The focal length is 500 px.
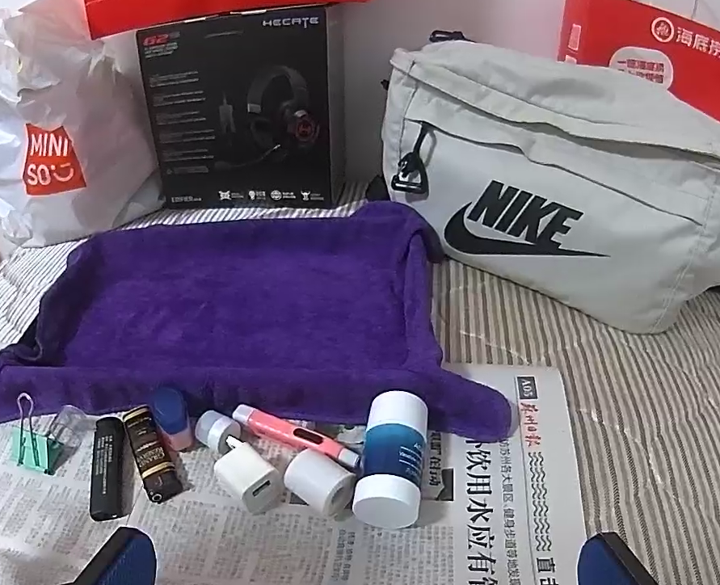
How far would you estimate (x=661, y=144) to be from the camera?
0.317 m

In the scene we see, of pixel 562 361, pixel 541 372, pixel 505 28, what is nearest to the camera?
pixel 541 372

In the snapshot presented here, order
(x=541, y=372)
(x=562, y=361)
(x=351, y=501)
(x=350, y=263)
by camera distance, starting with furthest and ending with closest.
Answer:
(x=350, y=263) → (x=562, y=361) → (x=541, y=372) → (x=351, y=501)

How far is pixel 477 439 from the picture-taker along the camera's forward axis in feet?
0.969

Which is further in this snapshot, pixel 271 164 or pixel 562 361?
pixel 271 164

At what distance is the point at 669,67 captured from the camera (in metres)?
0.397

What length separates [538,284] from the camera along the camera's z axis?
41.6 cm

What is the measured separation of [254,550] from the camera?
0.784 ft

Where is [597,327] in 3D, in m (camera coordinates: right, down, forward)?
(0.205, 0.024, 0.394)

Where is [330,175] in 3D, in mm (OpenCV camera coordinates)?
(-32, -131, 542)

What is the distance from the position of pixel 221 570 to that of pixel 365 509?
0.087 metres

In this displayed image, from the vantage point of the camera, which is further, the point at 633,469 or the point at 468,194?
the point at 468,194

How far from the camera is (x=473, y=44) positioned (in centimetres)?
42.4

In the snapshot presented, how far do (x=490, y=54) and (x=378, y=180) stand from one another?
0.216 meters

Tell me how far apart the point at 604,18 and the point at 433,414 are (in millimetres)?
412

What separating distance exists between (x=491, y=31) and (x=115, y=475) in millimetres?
568

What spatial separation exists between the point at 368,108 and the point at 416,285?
0.298 metres

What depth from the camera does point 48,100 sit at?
0.408 meters

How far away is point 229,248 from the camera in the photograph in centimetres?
47.1

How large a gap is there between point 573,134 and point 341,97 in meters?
0.284

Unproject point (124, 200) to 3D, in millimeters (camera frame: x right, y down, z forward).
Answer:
(-281, -121, 548)

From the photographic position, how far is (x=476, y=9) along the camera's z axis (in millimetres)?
495

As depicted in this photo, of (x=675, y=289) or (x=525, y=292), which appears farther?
(x=525, y=292)
